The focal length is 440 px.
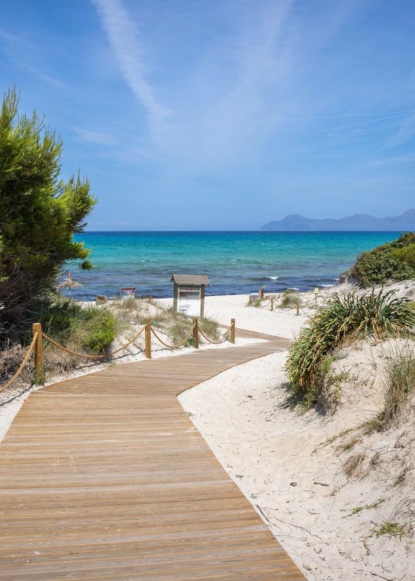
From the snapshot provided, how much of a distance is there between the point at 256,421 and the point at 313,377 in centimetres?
134

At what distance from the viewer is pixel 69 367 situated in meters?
9.33

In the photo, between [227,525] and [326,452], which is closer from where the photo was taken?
[227,525]

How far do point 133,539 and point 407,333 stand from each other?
5094 mm

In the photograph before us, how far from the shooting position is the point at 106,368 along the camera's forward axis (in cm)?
996

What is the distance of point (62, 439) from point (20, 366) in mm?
2886

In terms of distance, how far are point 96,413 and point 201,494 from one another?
291cm

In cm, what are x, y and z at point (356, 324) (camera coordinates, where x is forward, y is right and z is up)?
(721, 245, -56)

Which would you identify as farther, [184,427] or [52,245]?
[52,245]

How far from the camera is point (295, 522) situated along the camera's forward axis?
432 centimetres

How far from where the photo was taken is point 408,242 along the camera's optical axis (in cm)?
3016

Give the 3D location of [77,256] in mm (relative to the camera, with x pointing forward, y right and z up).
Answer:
(10375, -3053, 809)

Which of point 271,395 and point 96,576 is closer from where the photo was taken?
point 96,576

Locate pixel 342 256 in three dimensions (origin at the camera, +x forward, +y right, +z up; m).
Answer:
(71.88, 22.04, 5.50)

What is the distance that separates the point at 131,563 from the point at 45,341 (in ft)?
21.2

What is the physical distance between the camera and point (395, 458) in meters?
4.48

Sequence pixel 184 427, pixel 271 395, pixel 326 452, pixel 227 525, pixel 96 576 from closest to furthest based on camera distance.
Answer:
pixel 96 576, pixel 227 525, pixel 326 452, pixel 184 427, pixel 271 395

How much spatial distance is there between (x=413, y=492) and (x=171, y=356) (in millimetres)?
8277

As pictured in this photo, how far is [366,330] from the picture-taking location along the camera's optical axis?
6980 mm

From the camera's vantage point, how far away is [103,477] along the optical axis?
190 inches

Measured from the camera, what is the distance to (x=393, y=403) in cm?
517

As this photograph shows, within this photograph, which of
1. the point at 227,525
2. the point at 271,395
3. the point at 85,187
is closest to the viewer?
the point at 227,525

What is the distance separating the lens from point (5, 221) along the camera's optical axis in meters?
7.94
